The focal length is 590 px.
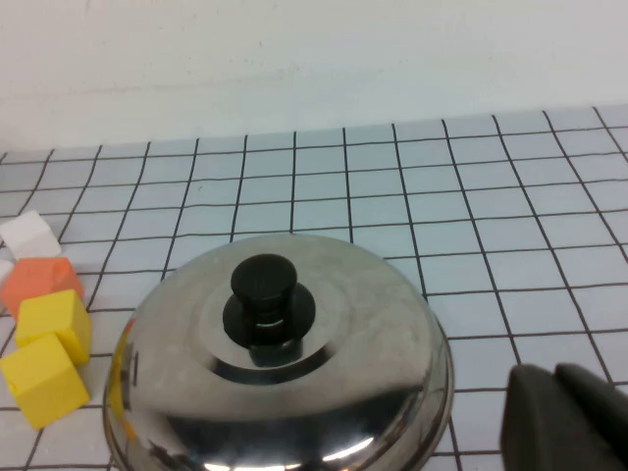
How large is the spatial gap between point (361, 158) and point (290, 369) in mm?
289

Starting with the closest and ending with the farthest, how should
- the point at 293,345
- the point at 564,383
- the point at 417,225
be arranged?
the point at 564,383
the point at 293,345
the point at 417,225

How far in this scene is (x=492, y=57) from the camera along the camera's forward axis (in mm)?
579

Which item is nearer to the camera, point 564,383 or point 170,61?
point 564,383

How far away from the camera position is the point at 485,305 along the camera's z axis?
1.437ft

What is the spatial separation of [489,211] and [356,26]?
0.208 meters

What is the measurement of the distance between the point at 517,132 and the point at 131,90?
1.274 feet

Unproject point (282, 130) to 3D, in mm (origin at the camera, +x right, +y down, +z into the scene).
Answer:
(-25, -117, 622)

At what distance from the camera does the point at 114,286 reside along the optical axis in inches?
18.38

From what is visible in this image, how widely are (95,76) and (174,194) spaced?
0.141 metres

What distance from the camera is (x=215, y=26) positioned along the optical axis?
0.540 m

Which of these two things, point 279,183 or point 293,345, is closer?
point 293,345

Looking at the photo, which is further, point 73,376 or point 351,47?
point 351,47

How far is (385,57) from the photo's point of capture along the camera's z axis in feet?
1.870

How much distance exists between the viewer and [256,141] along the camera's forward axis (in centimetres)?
60.9

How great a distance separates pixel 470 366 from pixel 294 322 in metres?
0.125

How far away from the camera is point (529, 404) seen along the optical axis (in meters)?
0.098

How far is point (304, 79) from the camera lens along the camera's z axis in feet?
1.907

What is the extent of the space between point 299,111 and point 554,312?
0.314m

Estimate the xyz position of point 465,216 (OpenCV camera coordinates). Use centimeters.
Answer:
(13.9, -2.2, 51.4)

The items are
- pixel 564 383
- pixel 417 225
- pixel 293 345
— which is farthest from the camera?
pixel 417 225

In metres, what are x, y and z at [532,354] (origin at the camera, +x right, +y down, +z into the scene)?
(0.156, 0.077, 0.408)

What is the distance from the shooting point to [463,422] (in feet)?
1.217
